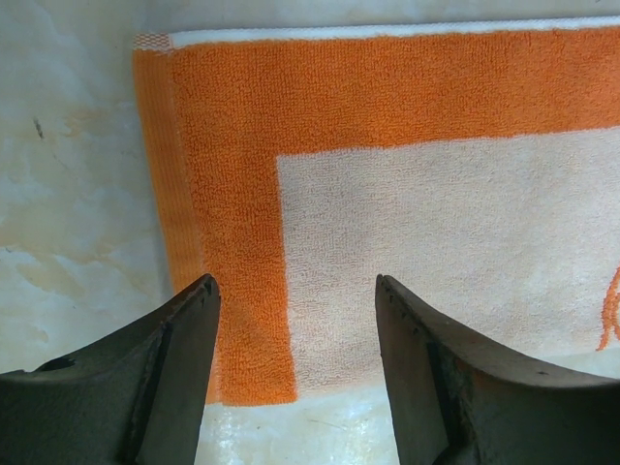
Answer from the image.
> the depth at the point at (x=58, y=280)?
Around 0.188 metres
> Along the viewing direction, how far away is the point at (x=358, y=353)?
Around 0.228 metres
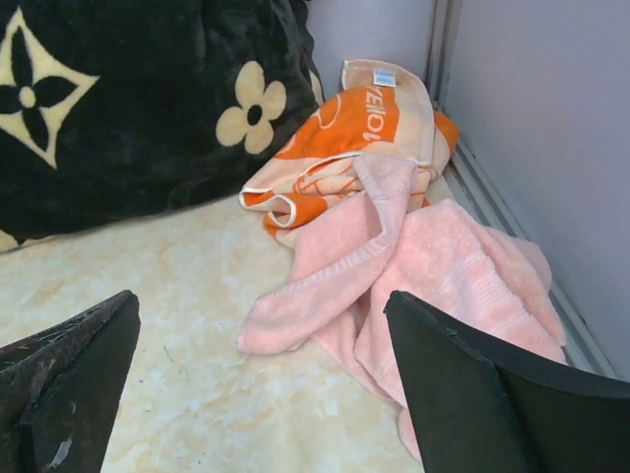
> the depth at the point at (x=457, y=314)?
Around 0.383 metres
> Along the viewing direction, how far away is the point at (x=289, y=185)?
Around 0.547 metres
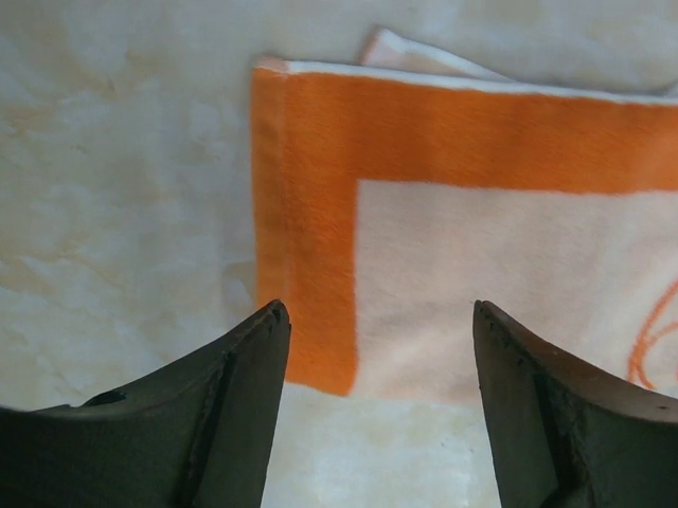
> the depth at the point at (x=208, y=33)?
Around 0.206 metres
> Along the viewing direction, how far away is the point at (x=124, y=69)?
Around 0.207 metres
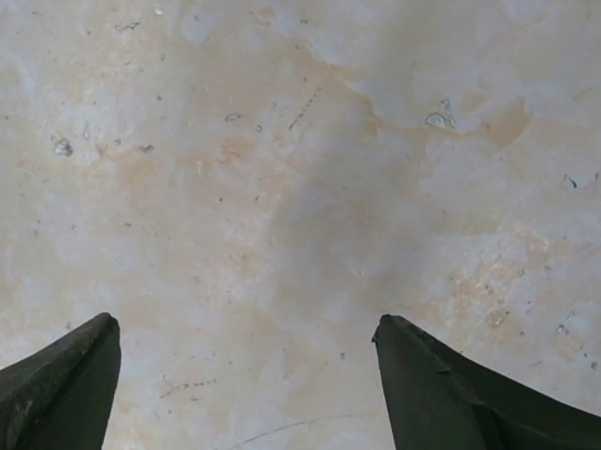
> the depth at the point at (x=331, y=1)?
Around 0.224 metres
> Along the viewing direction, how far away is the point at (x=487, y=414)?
Around 0.082 metres
